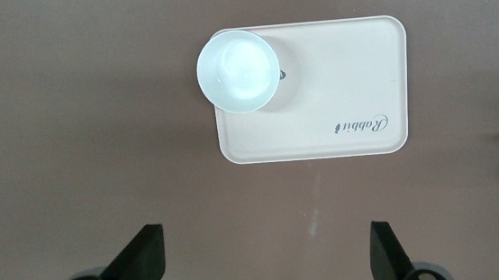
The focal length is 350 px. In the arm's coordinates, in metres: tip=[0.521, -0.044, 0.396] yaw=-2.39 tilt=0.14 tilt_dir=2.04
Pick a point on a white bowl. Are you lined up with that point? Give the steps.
White bowl: pixel (237, 68)
Going straight down, the gripper lands at: (294, 81)
Offset right in the picture ~ -0.086 m
Offset up in the picture ~ 0.024 m
Picture right, in the arm's axes = (cos(yaw), sin(yaw)) = (cos(-2.39), sin(-2.39)) = (-0.731, -0.683)
Picture up, in the arm's axes = (-sin(yaw), cos(yaw)) = (0.683, -0.731)
Move = offset right * picture right + offset up * picture up = -0.086 * (-0.731, -0.683) + 0.024 * (0.683, -0.731) = (0.079, 0.041) m
Target = tip + move = (0.521, -0.044) + (0.079, 0.041) = (0.600, -0.003) m
Length of the move = sqrt(0.079**2 + 0.041**2) = 0.089 m
Lined up (within 0.02 m)? 0.089 >= 0.02, so no
